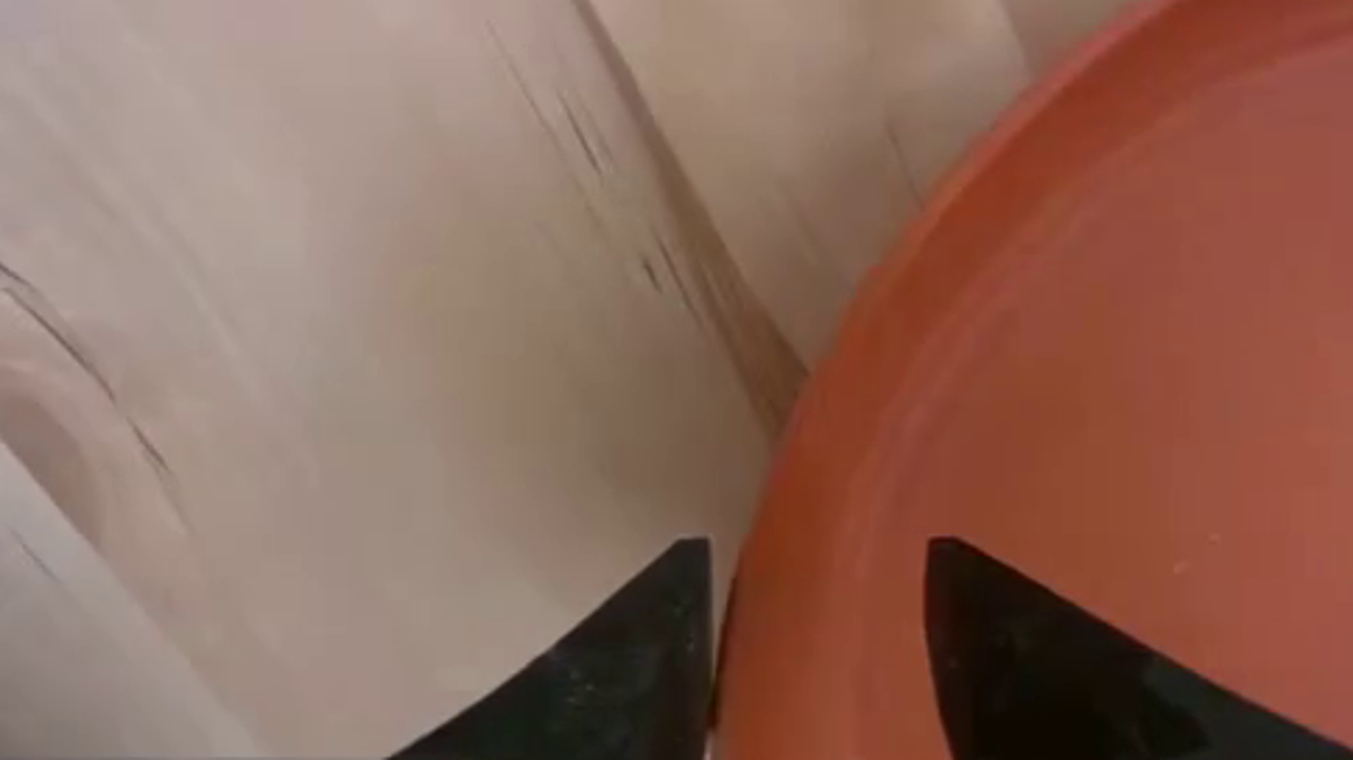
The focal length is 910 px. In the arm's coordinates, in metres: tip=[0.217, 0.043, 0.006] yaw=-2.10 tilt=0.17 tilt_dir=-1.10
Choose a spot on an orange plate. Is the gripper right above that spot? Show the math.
Orange plate: at (1231, 370)
Spot straight below the gripper: (821, 546)
Offset right in the picture ~ 0.058 m
Offset up in the picture ~ 0.021 m
Picture right, in the arm's axes = (cos(yaw), sin(yaw)) = (cos(-2.10), sin(-2.10)) = (-0.505, -0.863)
Picture up, in the arm's axes = (-sin(yaw), cos(yaw)) = (0.863, -0.505)
Move = offset right * picture right + offset up * picture up = 0.058 * (-0.505, -0.863) + 0.021 * (0.863, -0.505) = (-0.011, -0.061) m
New position = tip + move = (0.217, 0.043) + (-0.011, -0.061) = (0.206, -0.018) m
Distance to move = sqrt((-0.011)**2 + (-0.061)**2) = 0.062 m
Lined up (within 0.02 m)? 0.062 >= 0.02, so no
